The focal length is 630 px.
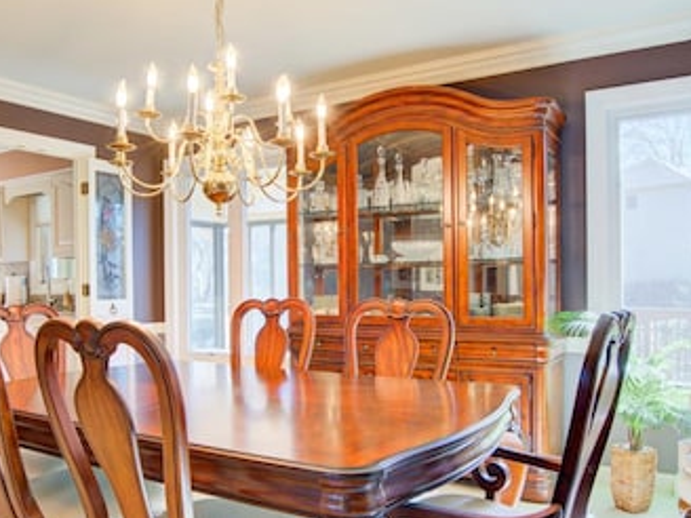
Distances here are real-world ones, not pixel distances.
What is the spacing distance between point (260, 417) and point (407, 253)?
2155 millimetres

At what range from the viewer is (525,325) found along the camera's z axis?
3.31 m

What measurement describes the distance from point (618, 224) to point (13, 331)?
3081mm

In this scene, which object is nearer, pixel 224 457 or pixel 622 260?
pixel 224 457

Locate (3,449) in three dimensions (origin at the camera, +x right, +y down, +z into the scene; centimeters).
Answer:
(-91, 51, 163)

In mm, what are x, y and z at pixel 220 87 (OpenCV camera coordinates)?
(-423, -572, 2134)

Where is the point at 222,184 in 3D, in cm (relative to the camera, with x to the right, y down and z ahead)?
(-43, -26, 219)

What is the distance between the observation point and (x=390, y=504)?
1332 mm

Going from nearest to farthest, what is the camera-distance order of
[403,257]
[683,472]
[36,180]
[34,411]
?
[34,411] → [683,472] → [403,257] → [36,180]

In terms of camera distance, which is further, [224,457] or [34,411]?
[34,411]

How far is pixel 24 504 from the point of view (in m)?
1.65

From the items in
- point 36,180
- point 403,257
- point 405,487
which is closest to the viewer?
point 405,487

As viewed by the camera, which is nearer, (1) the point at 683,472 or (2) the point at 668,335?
(1) the point at 683,472

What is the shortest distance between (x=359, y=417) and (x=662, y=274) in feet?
7.98

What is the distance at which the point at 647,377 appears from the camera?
2.99 m

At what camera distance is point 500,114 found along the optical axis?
3.43 metres

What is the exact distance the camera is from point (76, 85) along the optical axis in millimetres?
4210

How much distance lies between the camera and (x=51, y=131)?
14.6ft

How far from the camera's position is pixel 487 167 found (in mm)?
3519

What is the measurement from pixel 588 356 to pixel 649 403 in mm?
1908

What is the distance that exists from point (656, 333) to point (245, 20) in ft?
8.98

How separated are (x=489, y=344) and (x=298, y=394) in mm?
1531

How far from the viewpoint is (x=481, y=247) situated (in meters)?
3.53
